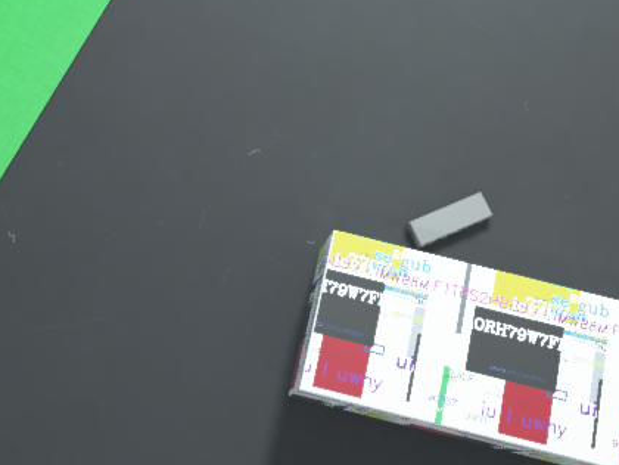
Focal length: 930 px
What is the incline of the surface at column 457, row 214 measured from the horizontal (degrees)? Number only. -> 0
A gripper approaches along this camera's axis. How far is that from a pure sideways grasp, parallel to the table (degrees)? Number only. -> 75
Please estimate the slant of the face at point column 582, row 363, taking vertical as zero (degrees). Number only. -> 90
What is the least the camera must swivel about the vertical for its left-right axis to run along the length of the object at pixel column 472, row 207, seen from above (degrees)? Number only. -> 25
